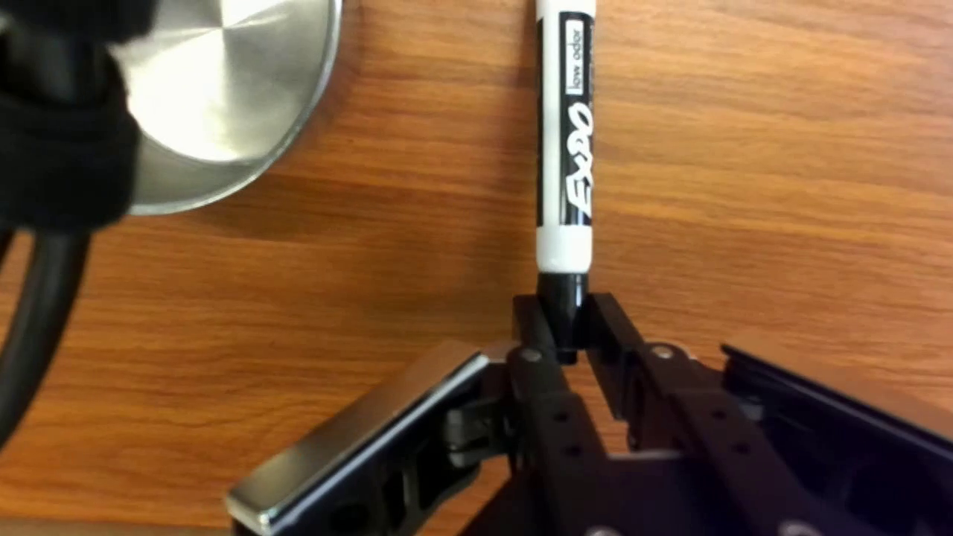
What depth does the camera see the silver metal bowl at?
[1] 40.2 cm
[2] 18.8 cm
2
